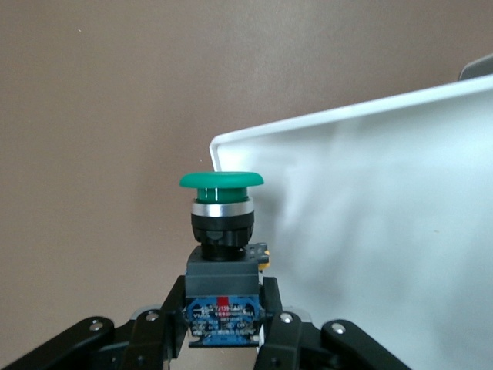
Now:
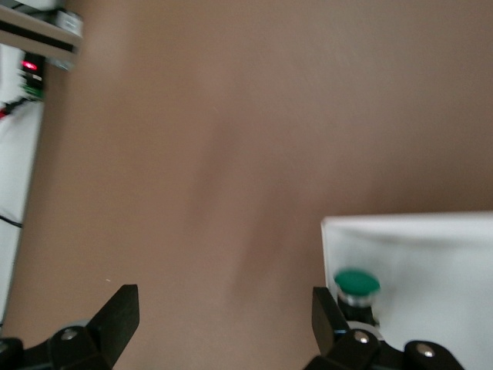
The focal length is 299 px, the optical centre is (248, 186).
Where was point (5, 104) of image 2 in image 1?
out of view
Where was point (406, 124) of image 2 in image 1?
[314, 19]
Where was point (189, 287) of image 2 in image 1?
[89, 269]
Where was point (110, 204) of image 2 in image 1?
out of view
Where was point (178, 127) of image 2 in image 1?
[36, 64]
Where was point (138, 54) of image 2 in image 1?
out of view
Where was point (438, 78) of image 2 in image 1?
out of view
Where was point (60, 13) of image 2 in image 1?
out of view
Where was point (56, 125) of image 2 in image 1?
out of view
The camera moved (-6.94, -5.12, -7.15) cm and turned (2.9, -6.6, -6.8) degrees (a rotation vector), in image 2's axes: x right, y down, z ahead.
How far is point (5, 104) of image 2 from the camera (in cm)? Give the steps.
Match in image 1: out of view, so can't triangulate
Estimated depth: about 45.7 cm
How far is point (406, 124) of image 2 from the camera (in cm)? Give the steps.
Match in image 1: (314, 19)
Lens distortion: small
Without the rotation = (314, 19) rotated by (-2.9, 6.6, 6.8) degrees = (368, 44)
Disparity in y = 44 - 124 = -80 px
Pixels from centre = 44 - 186 = -142 px
Depth = (focal length * move down - pixels from centre * move ahead) / disparity = (299 * (-5.12) - (-142) * (-7.15)) / (-80) = (-1530.88 - 1015.3) / (-80) = -2546.18 / (-80) = 31.8 cm
